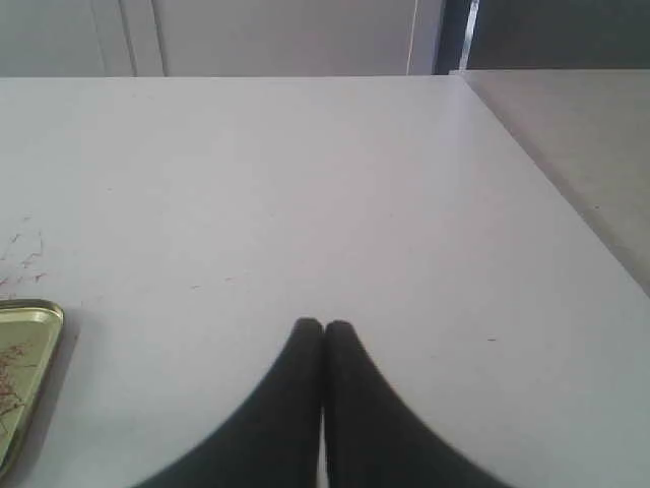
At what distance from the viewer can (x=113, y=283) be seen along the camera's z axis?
0.382 metres

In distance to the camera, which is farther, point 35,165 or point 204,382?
point 35,165

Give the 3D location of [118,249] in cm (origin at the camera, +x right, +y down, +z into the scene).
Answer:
(-16.9, 2.3, 41.3)

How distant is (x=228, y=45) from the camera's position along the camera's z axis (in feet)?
2.899

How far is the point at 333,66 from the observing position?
0.924 metres

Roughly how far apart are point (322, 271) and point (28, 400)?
0.675 feet

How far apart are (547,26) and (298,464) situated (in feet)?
3.127

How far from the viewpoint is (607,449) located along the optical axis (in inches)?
10.72

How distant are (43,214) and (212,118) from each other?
9.25 inches

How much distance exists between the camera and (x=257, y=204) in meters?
0.466

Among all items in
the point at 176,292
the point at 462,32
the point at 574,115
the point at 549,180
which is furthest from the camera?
the point at 462,32

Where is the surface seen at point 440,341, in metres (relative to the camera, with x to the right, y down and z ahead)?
(0.077, 0.079, 0.334)

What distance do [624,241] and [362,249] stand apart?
8.57 inches

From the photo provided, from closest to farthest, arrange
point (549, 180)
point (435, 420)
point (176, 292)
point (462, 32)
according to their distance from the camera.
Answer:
point (435, 420)
point (176, 292)
point (549, 180)
point (462, 32)

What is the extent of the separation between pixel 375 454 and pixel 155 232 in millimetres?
400

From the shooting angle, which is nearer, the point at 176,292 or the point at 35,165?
the point at 176,292

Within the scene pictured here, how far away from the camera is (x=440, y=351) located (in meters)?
0.328

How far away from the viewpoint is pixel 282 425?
0.235 ft

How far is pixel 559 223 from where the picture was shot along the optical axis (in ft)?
1.444

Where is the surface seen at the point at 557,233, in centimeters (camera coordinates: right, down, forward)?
(19.7, 1.0, 42.8)

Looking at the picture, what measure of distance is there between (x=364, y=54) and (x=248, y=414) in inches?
35.70

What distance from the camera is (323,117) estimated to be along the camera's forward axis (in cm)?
62.2

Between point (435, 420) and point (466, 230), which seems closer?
point (435, 420)
